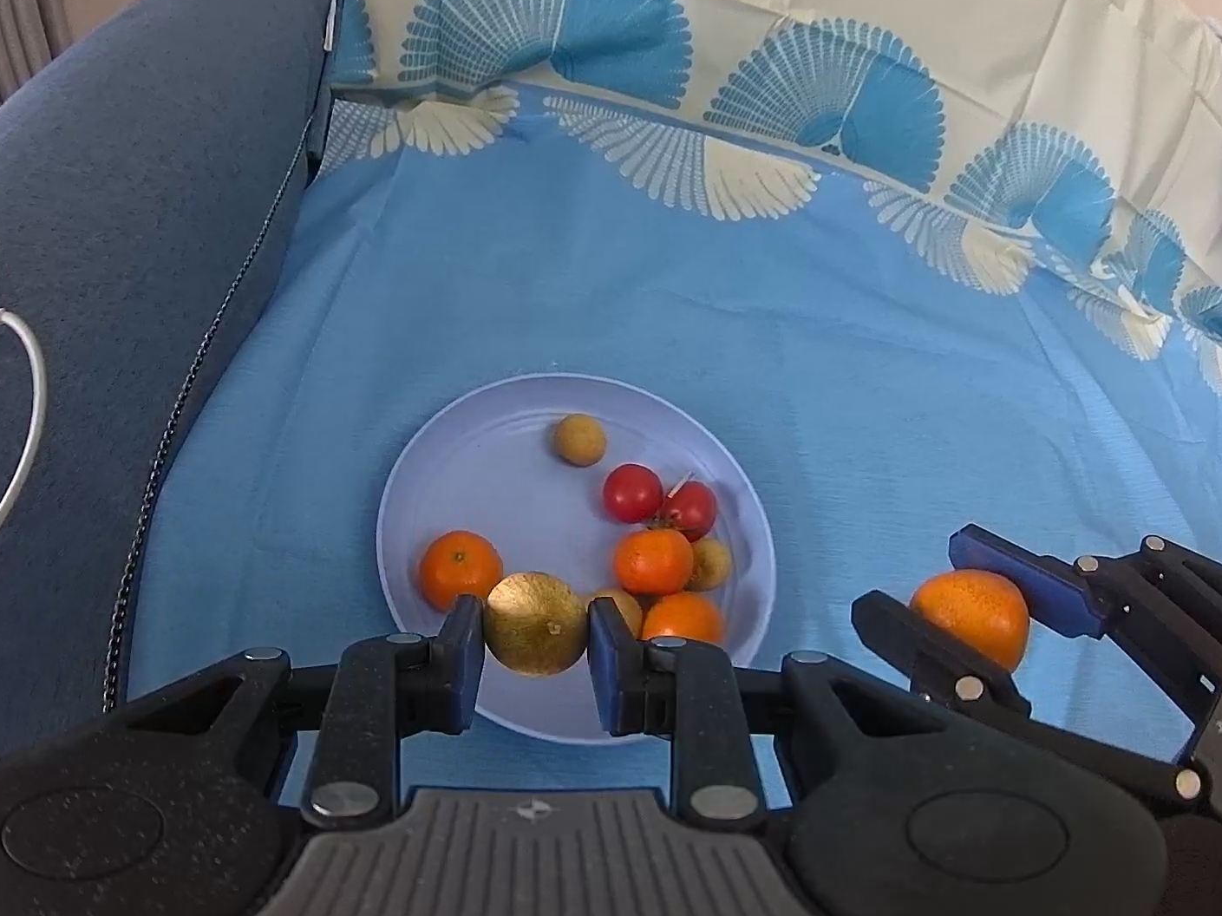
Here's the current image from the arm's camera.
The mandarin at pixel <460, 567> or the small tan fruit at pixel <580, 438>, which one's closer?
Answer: The mandarin
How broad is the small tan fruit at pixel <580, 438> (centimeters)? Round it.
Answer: 3cm
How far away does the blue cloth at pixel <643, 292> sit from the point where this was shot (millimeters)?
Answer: 426mm
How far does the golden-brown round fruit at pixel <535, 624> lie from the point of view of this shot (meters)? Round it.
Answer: 0.13m
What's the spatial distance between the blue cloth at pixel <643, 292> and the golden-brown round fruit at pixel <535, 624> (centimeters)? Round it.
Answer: 34cm
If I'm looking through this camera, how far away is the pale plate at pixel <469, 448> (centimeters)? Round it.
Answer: 33cm
